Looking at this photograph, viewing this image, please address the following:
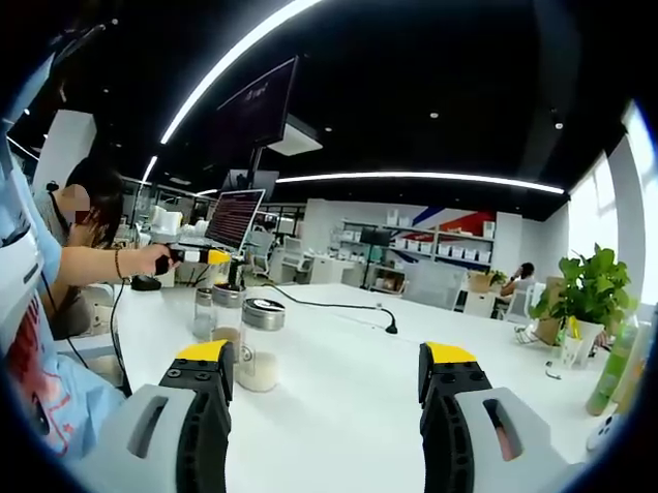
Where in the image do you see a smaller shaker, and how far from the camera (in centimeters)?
(205, 309), 31.3 centimeters

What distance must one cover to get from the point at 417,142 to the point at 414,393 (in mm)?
3397

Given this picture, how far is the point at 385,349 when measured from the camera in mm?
444

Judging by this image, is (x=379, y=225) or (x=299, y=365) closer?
(x=299, y=365)

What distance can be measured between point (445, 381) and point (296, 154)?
14.193ft

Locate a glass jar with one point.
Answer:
[257, 345]

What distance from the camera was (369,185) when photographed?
5346 millimetres

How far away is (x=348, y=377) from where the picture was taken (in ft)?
1.016

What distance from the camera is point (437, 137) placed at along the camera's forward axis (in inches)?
102.91

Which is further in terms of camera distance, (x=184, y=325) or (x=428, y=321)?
(x=428, y=321)

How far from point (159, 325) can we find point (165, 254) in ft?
0.467

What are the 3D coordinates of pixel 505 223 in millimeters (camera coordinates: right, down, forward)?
(4069, -522, 3784)

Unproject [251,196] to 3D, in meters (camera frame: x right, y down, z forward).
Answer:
(-0.274, -0.177, 0.728)

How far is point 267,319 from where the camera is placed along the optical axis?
0.745 ft

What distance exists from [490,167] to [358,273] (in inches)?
136.07

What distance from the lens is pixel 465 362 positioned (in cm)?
7.6

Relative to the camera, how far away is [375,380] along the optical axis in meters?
0.307

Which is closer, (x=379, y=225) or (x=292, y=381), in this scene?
(x=292, y=381)

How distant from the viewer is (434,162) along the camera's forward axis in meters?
3.379
